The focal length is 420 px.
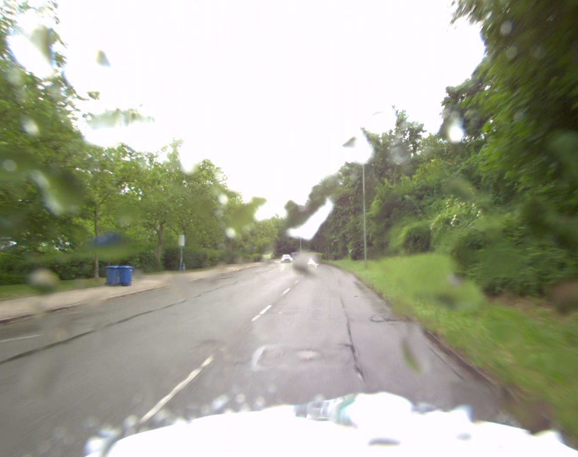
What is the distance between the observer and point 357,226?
48323 millimetres

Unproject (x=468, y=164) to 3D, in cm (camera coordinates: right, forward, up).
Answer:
(1457, 3317, 508)

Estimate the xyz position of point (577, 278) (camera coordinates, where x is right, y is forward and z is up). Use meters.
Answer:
(5.52, 7.54, -0.93)

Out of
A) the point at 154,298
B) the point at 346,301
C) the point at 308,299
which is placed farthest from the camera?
the point at 154,298

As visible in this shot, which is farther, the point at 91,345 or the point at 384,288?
the point at 384,288

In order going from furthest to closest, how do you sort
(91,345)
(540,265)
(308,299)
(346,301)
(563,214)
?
(308,299), (346,301), (563,214), (540,265), (91,345)

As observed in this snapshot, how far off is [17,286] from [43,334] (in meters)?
14.1

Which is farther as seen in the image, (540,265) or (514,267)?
(514,267)

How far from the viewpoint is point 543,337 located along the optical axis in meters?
4.94

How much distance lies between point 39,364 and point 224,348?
2664 millimetres

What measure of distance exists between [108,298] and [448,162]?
3928 centimetres

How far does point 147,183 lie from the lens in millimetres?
26354

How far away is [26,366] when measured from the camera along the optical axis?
6.44 meters

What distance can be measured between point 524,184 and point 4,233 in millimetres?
26091

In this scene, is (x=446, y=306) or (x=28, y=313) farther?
(x=28, y=313)

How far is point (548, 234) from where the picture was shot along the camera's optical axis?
9534 mm

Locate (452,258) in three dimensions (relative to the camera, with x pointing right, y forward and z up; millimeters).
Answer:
(4777, 11834, -879)

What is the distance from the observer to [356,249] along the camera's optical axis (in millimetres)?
48568

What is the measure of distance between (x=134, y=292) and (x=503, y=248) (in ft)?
53.2

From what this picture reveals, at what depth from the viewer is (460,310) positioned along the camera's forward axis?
24.7 feet

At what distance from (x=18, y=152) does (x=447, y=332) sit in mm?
15458

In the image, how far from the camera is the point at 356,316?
10.0 metres

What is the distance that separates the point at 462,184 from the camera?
3261 cm
